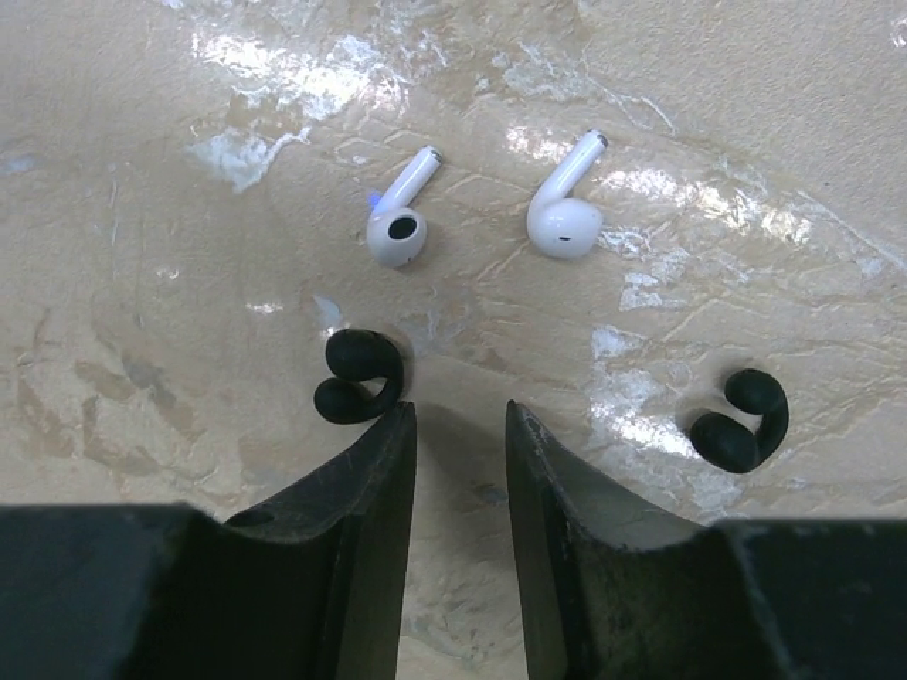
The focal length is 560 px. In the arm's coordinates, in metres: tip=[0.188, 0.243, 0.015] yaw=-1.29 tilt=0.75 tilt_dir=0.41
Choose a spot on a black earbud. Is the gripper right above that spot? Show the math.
Black earbud: at (719, 438)
Where the gripper would land: (462, 409)
Offset right in the picture: about 0.066 m
Offset up in the picture: about -0.003 m
Picture right, in the arm's axes = (cos(yaw), sin(yaw)) = (cos(-1.29), sin(-1.29)) = (0.277, -0.961)
Picture up, in the arm's axes = (-sin(yaw), cos(yaw)) = (0.961, 0.277)
Move = offset right * picture right + offset up * picture up = 0.066 * (0.277, -0.961) + (-0.003) * (0.961, 0.277) = (0.015, -0.064) m
New position = tip + move = (0.188, 0.243) + (0.015, -0.064) = (0.203, 0.179) m
Distance to move = sqrt(0.015^2 + (-0.064)^2) = 0.066 m
Lined up (within 0.02 m)? 0.066 >= 0.02, so no
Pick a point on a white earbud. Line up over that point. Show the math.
White earbud: at (564, 225)
Where the gripper would land: (462, 409)
Offset right in the picture: about 0.026 m
Offset up in the picture: about 0.049 m
Picture right, in the arm's axes = (cos(yaw), sin(yaw)) = (cos(-1.29), sin(-1.29)) = (0.277, -0.961)
Picture up, in the arm's axes = (-sin(yaw), cos(yaw)) = (0.961, 0.277)
Move = offset right * picture right + offset up * picture up = 0.026 * (0.277, -0.961) + 0.049 * (0.961, 0.277) = (0.054, -0.011) m
New position = tip + move = (0.188, 0.243) + (0.054, -0.011) = (0.242, 0.232) m
Distance to move = sqrt(0.054^2 + (-0.011)^2) = 0.055 m
Already lined up (within 0.02 m)? 0.055 >= 0.02, so no
